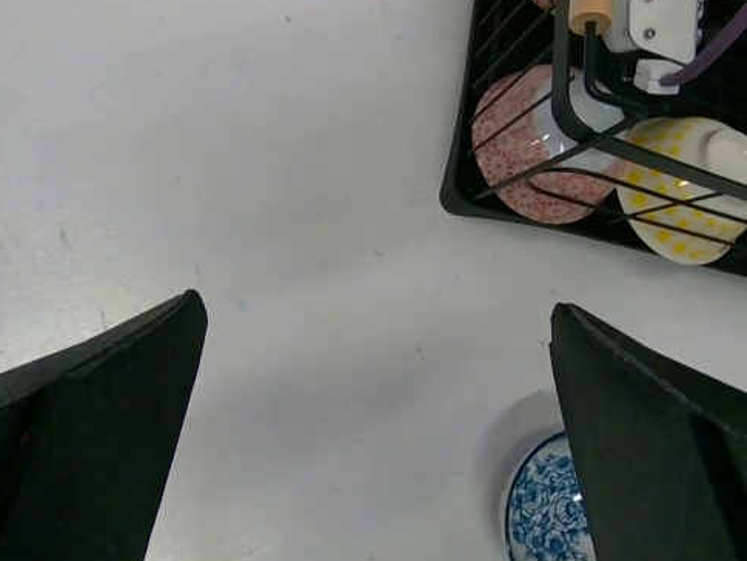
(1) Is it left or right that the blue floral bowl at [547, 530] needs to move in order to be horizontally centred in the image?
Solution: left
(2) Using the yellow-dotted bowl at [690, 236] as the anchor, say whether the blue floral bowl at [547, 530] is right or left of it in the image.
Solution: left
